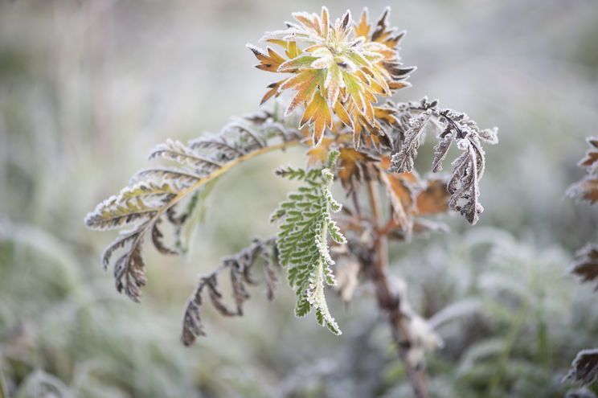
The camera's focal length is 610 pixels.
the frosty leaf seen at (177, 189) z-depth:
0.286 m
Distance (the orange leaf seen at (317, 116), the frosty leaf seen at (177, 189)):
0.078 m
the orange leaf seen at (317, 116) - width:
0.012 m
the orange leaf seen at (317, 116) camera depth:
0.254 m
